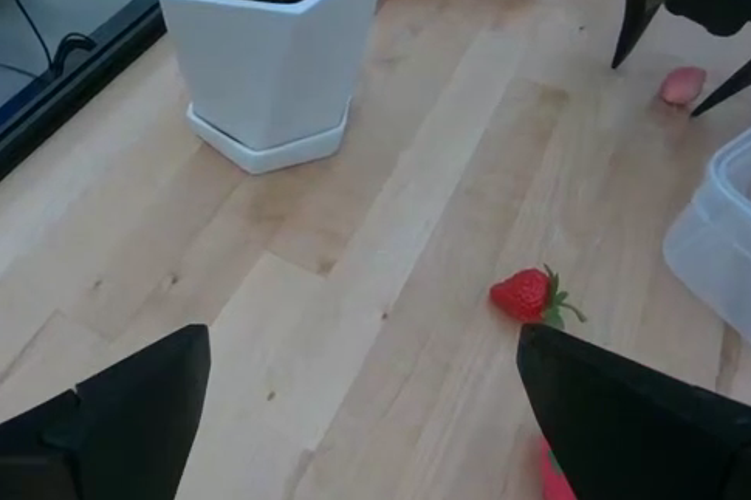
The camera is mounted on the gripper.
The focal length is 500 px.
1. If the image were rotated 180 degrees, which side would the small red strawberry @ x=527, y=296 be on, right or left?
left
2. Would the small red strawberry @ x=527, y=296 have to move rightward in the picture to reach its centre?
no
